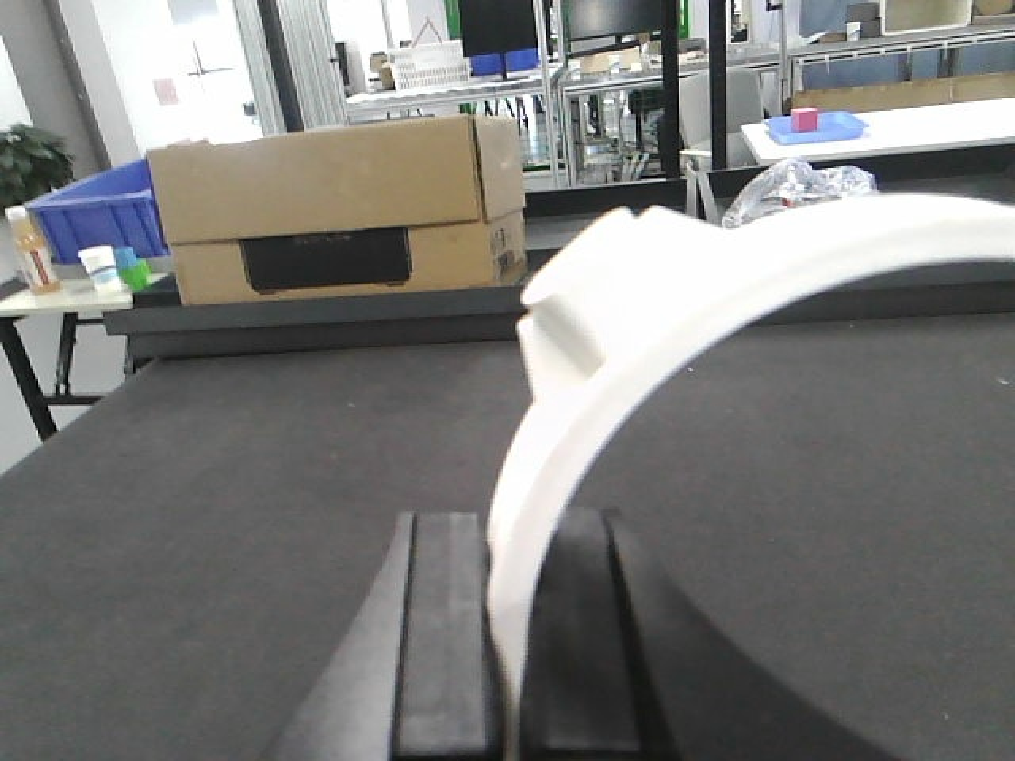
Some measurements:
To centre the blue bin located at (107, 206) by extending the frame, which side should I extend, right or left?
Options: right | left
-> left
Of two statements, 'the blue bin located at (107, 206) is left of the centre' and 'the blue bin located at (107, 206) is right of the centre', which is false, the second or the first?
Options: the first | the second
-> the second
